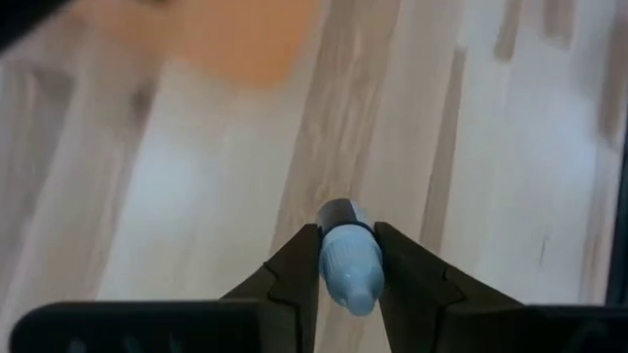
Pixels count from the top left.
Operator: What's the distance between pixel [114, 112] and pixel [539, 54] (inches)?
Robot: 11.3 inches
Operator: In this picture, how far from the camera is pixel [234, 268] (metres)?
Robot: 0.195 metres
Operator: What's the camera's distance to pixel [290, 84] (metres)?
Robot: 0.211 metres
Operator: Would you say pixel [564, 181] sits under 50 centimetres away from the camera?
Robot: yep
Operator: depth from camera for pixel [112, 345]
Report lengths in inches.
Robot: 1.4 inches
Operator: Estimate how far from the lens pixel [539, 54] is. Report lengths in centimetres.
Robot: 23.9 centimetres
